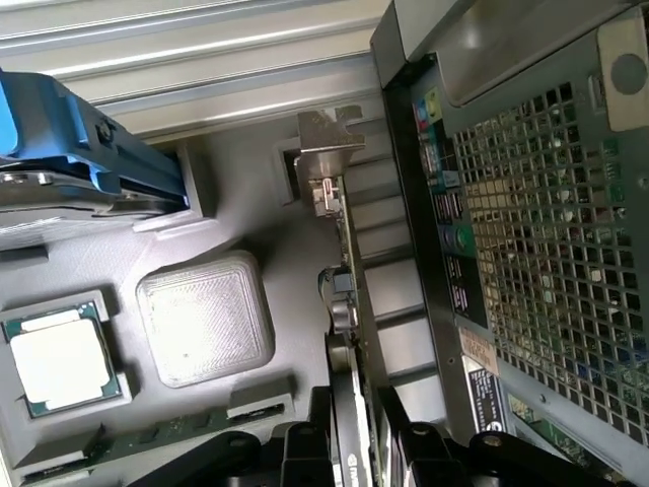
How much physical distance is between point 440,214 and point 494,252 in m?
0.050

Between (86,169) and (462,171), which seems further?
(462,171)

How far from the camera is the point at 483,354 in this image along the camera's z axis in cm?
21.1

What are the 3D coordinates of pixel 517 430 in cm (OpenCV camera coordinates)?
(11.5, 10.8, 23.4)

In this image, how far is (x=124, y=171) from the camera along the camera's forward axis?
124 millimetres

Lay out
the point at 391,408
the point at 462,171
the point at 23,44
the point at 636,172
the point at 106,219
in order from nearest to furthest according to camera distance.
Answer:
the point at 636,172 → the point at 391,408 → the point at 106,219 → the point at 462,171 → the point at 23,44

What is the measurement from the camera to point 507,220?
16.2cm

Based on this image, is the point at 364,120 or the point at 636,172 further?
the point at 364,120

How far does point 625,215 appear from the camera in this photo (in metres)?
0.107

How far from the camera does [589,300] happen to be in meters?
0.127

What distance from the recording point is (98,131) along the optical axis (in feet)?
0.341

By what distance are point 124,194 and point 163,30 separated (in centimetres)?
13.4

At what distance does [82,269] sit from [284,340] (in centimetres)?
12.2

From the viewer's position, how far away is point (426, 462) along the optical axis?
89 mm

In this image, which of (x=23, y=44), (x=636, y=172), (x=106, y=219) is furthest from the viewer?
(x=23, y=44)

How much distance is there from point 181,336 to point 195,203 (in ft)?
0.368

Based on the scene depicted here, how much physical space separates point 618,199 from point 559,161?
0.024m

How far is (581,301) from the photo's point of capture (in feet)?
0.431

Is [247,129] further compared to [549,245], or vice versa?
[247,129]

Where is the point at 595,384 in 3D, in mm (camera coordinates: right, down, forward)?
(92, 46, 133)

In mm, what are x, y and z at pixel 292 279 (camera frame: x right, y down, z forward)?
(-19, 19, 239)

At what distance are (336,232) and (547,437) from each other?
0.155 m

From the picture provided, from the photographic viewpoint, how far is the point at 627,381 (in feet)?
0.392
